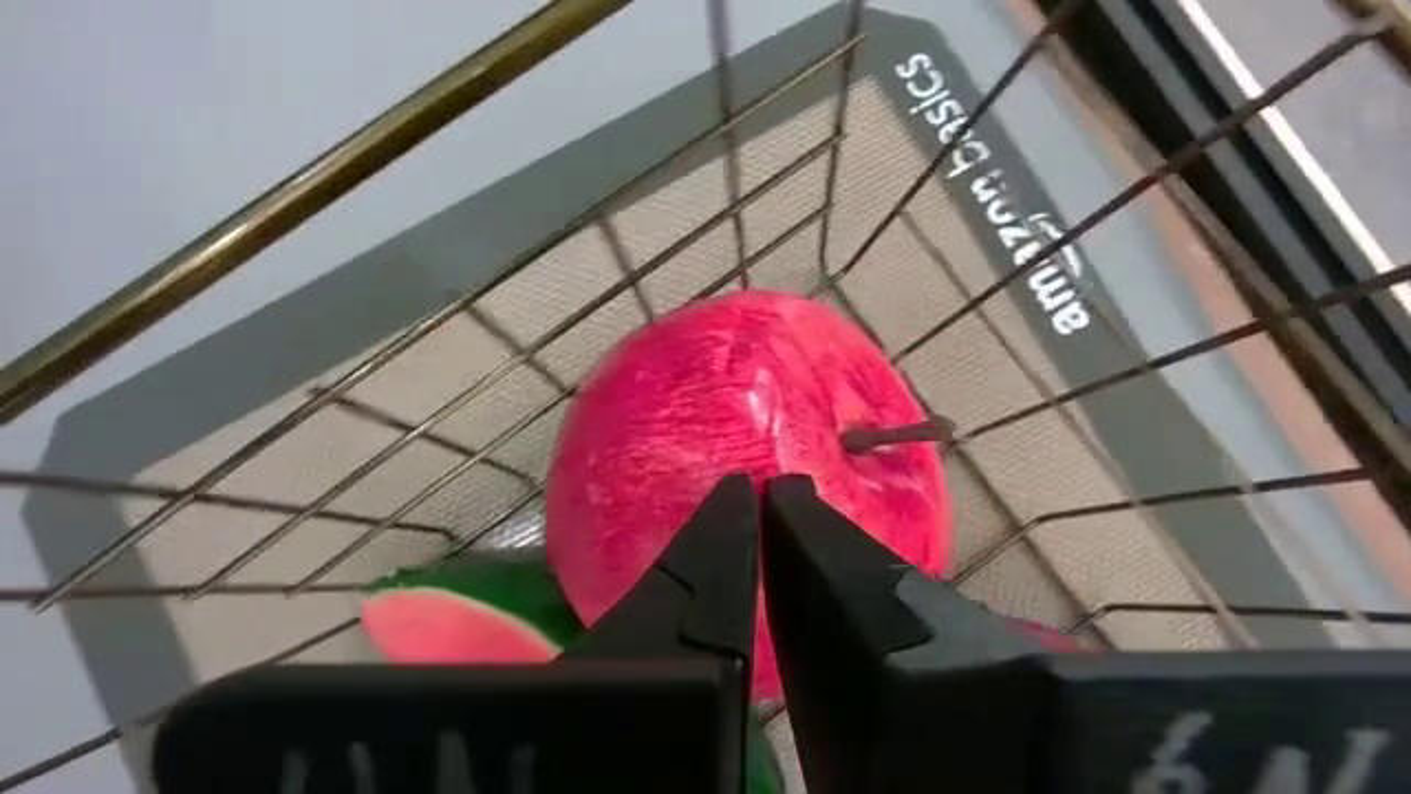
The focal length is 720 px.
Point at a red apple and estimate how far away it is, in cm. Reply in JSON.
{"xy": [728, 393], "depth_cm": 12.6}
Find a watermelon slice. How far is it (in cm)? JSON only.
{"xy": [477, 609], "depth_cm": 16.6}
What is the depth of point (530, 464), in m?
0.200
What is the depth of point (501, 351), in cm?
20.4
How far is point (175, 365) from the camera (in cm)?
20.5
